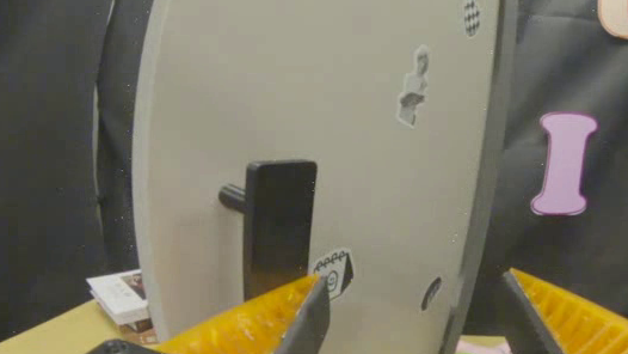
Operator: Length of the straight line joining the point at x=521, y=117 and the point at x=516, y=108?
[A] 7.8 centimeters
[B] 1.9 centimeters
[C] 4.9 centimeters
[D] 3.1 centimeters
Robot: [D]
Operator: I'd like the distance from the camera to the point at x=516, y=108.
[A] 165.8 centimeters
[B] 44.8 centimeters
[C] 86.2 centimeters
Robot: [C]
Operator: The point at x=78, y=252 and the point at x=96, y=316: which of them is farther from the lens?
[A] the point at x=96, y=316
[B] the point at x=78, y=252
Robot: [B]
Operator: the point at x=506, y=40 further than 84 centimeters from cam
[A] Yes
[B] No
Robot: [B]
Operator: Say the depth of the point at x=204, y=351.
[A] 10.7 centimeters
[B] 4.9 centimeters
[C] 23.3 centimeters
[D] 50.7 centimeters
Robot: [A]
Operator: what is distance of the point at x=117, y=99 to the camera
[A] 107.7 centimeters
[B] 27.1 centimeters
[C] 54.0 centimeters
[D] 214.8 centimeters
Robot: [A]
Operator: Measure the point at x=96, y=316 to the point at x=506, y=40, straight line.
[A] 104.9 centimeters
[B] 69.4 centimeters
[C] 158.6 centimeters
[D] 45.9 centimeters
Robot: [A]
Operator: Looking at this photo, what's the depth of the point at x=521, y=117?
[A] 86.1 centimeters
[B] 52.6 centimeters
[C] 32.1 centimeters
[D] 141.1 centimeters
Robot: [A]
